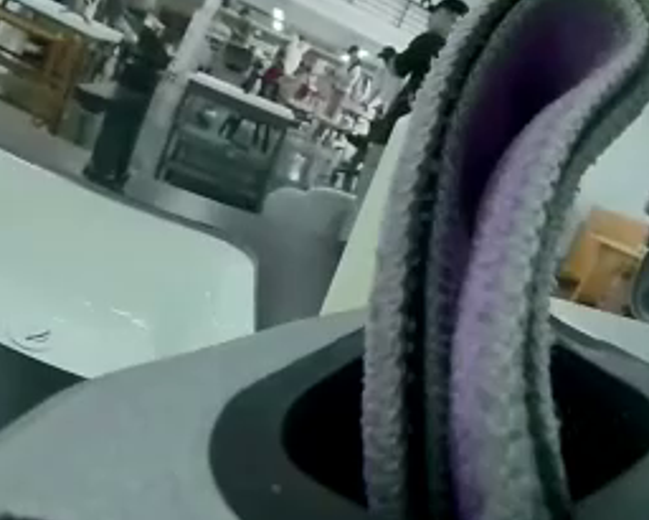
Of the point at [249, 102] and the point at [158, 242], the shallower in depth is the point at [158, 242].
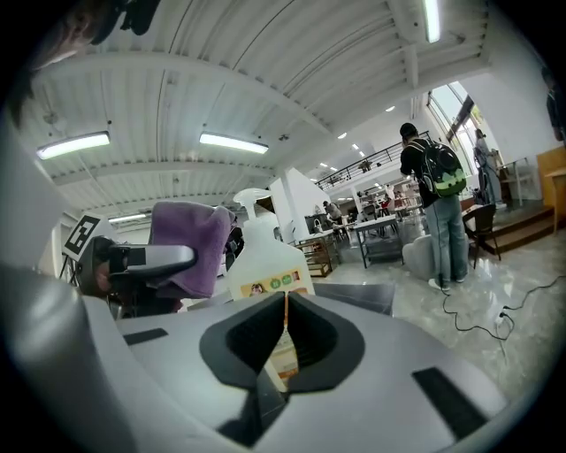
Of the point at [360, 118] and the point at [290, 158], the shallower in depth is the point at [360, 118].
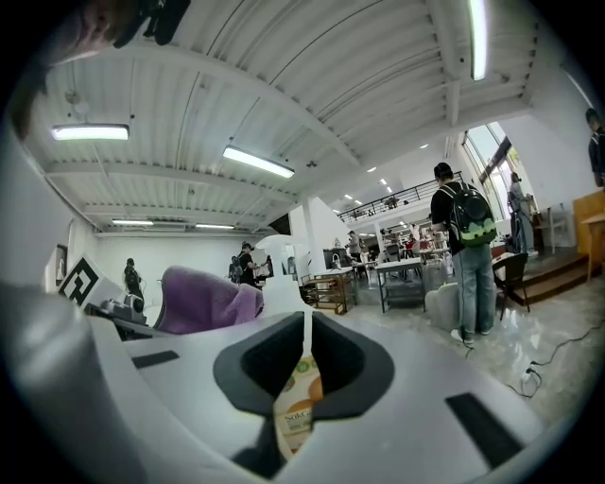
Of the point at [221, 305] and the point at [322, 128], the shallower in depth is the point at [221, 305].
